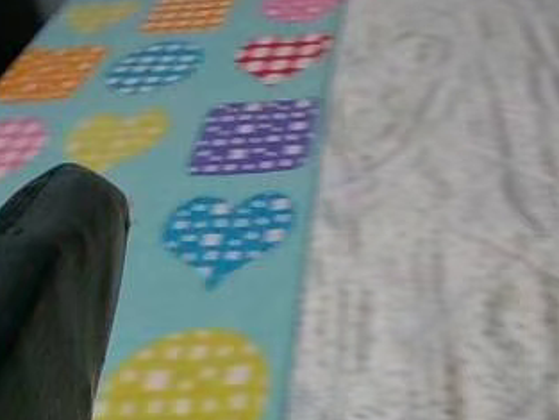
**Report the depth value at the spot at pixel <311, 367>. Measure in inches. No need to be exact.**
21 inches

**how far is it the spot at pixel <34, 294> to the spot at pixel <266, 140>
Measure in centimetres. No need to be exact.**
73 centimetres

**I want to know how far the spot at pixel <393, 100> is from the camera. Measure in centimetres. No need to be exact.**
82 centimetres

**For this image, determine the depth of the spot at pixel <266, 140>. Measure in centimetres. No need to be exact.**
80 centimetres

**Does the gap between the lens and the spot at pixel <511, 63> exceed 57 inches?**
no

